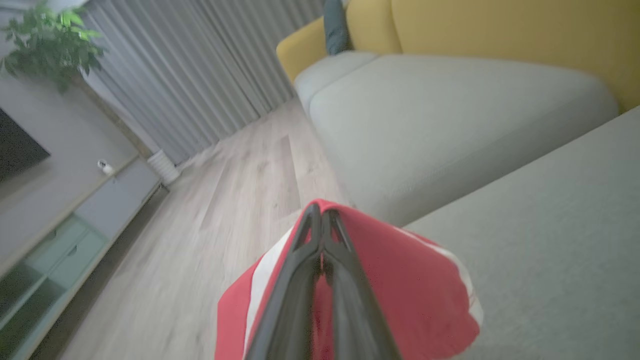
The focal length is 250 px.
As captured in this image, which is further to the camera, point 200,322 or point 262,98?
point 262,98

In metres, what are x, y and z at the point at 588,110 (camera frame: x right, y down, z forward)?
(0.526, -0.157, 0.447)

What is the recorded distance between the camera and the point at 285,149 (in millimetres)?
1990

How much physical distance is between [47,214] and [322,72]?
2325 millimetres

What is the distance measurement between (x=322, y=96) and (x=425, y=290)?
125.5 cm

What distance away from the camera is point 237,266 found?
3.668 ft

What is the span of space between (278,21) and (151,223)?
9.045 ft

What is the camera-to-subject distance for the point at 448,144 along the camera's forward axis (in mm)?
499

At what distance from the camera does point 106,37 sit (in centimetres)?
277.6

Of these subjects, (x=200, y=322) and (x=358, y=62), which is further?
(x=358, y=62)

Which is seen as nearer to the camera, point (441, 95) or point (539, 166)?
point (539, 166)

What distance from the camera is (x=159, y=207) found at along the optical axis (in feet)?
8.012

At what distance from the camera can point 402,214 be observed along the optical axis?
49.8 centimetres

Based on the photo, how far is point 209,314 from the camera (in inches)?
38.16

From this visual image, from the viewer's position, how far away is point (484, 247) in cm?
28.4

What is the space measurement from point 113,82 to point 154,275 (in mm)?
2982

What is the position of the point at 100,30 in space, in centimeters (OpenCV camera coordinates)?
(-259.9, -190.6, 273.6)
